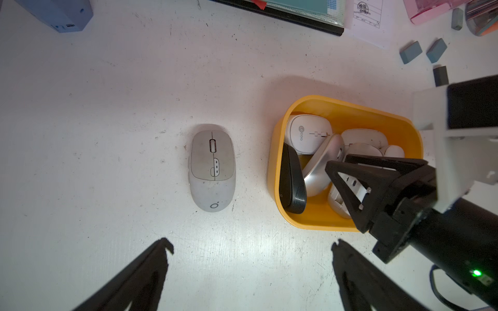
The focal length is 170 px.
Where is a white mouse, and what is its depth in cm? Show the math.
Pixel: (211, 160)
Edge pixels: (189, 171), (235, 170)
Size in the image = sqrt((235 - 189)**2 + (171 - 170)**2) = 46 px
Real size ~ 5.9 cm
Depth = focal length * real size / size in the image = 170 * 5.9 / 46 = 21.8 cm
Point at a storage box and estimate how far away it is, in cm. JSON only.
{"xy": [348, 115], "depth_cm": 26.0}
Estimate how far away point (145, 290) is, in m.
0.081
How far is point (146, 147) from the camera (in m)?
0.238
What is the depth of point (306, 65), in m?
0.298
